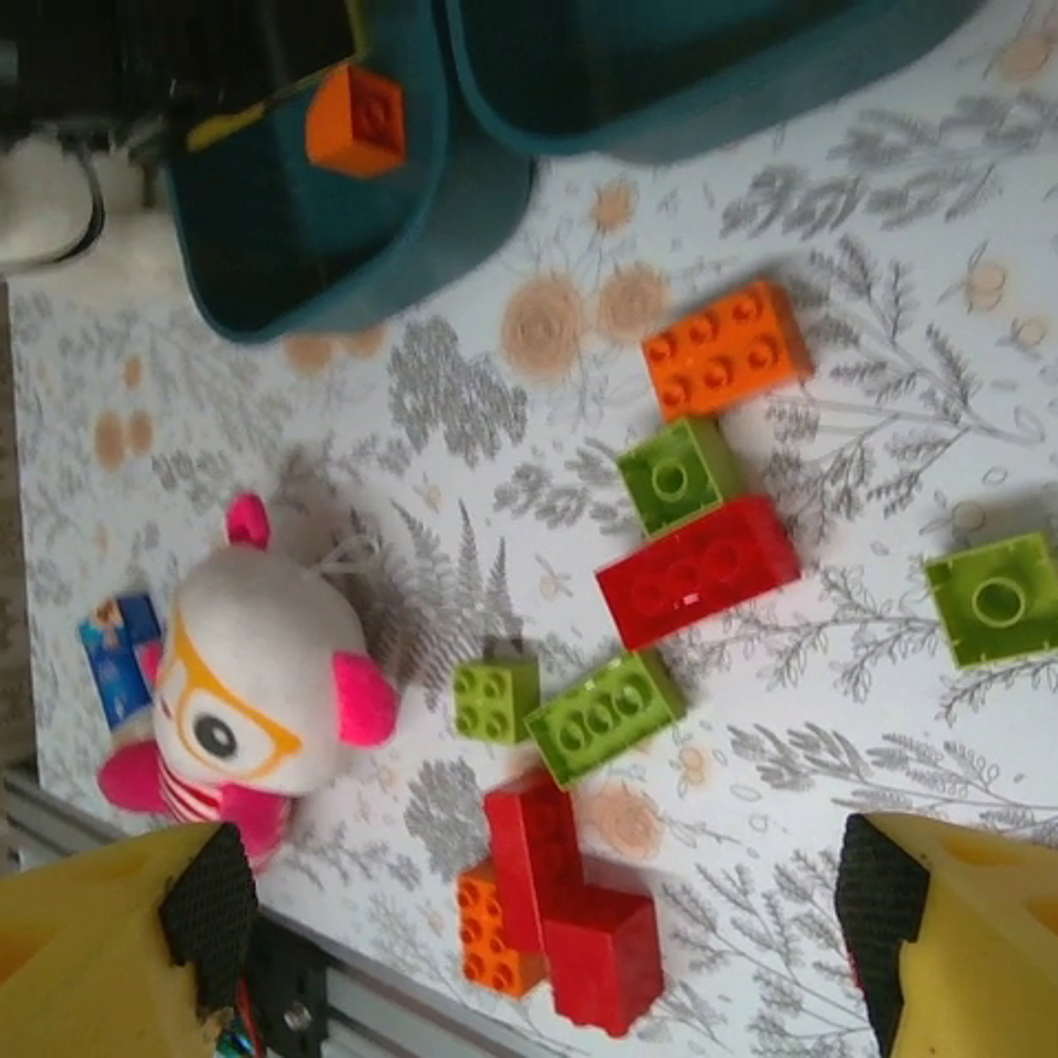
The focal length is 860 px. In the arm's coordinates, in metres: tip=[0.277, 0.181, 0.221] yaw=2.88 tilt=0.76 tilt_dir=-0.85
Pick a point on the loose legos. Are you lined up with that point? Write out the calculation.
Loose legos: at (697, 576)
Spot straight below the gripper: (954, 624)
Offset right in the image ≈ -0.080 m
Offset up in the image ≈ 0.010 m
Image right, in the arm's axes = (cos(yaw), sin(yaw)) = (cos(2.88), sin(2.88)) = (-0.966, 0.259)
Image up, in the arm's axes = (-sin(yaw), cos(yaw)) = (-0.259, -0.966)
Move = offset right × image right + offset up × image up = -0.080 × (-0.966, 0.259) + 0.010 × (-0.259, -0.966) = (0.075, -0.030) m
New position = tip + move = (0.277, 0.181) + (0.075, -0.030) = (0.352, 0.151) m
Distance to move = √(0.075² + (-0.030)²) = 0.081 m
Lined up (within 0.02 m)? 0.081 ≥ 0.02, so no
